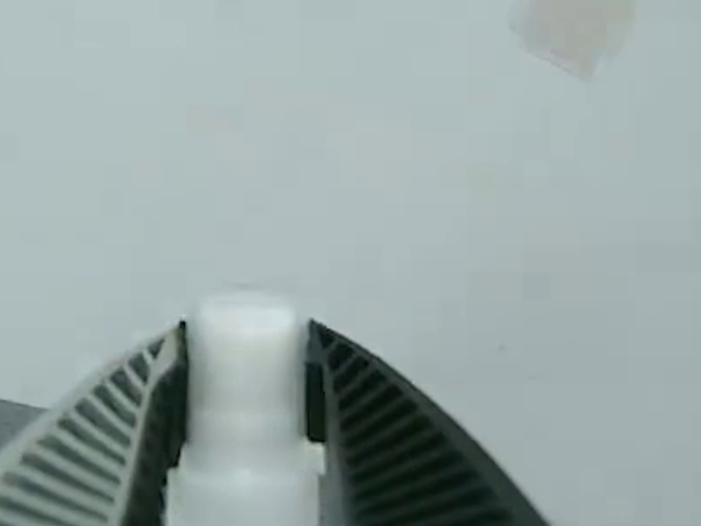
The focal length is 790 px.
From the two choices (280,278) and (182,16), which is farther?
(280,278)

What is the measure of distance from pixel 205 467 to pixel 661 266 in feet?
1.677

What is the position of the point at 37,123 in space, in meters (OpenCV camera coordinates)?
(-0.187, -0.083, 0.458)

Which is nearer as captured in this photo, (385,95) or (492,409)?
(385,95)

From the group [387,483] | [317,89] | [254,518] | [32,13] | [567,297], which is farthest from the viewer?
[567,297]

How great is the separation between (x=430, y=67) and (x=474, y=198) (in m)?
0.096

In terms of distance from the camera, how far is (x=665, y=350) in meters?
0.613

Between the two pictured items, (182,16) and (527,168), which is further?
(527,168)

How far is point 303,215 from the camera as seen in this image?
0.513 metres

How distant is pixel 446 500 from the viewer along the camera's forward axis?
0.090 meters

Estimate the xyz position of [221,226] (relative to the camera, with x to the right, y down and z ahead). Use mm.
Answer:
(-84, -24, 507)

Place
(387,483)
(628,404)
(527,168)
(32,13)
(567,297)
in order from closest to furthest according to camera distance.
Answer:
(387,483) → (32,13) → (527,168) → (567,297) → (628,404)

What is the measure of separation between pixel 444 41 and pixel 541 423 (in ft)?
1.023

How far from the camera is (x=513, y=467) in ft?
2.112

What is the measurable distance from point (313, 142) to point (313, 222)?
55 millimetres

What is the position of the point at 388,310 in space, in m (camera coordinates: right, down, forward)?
(0.027, 0.033, 0.558)

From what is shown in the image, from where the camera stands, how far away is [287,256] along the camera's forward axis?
20.67 inches

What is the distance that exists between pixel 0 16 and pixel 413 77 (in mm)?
243

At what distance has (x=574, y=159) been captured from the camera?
0.527 m

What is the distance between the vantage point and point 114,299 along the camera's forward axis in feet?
1.702

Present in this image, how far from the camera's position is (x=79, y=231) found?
493 millimetres

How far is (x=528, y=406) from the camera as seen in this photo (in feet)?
2.028

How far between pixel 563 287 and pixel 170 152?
0.291 metres
